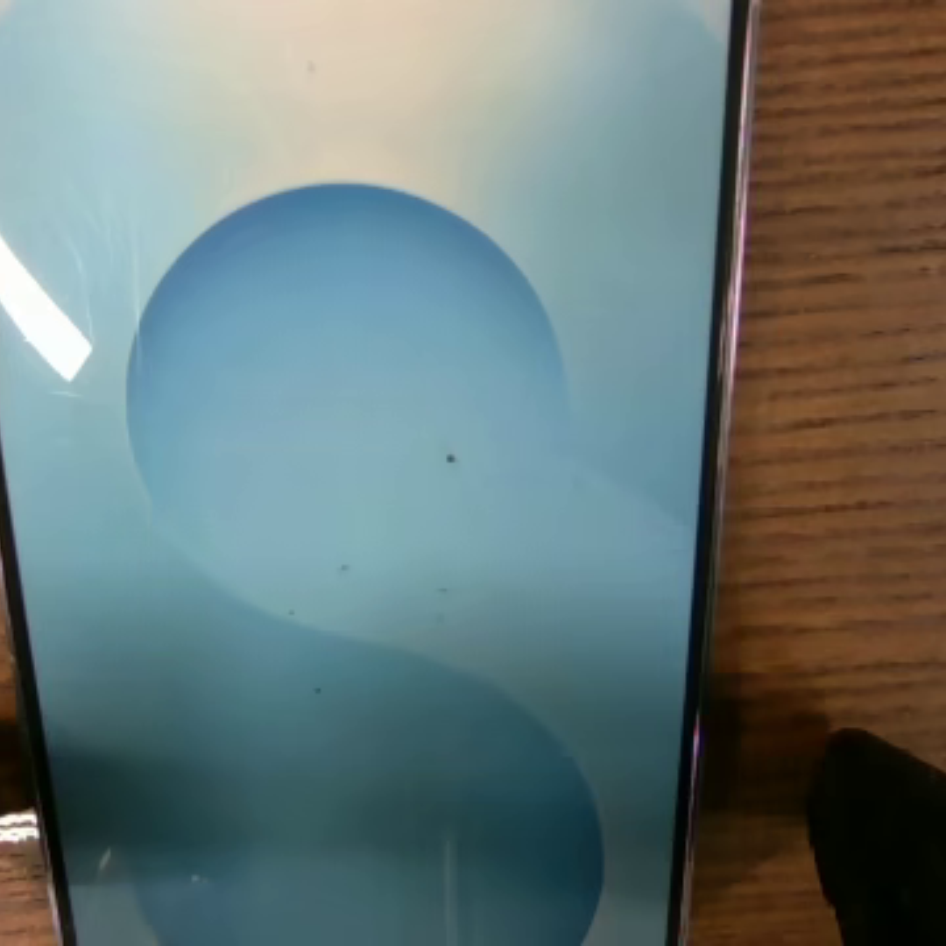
left/right distance from the fingertips to the phone located at (x=342, y=224)
In cm, please.
0.5cm to the left
In the image, to point at the phone located at (x=342, y=224), up or down for the end effector?
A. down
B. up
B
